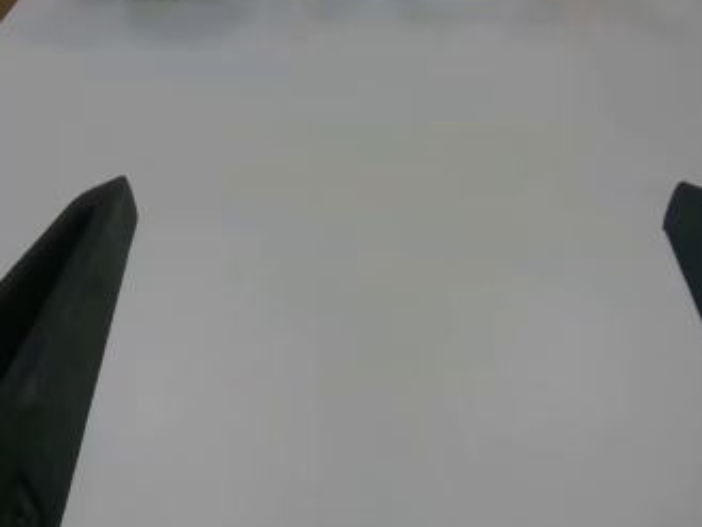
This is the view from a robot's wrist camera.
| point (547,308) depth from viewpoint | 29.5 centimeters |
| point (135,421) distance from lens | 25.6 centimeters |
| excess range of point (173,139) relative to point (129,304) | 8.0 centimeters |
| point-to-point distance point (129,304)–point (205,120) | 13.5 centimeters |
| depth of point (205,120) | 38.6 centimeters |
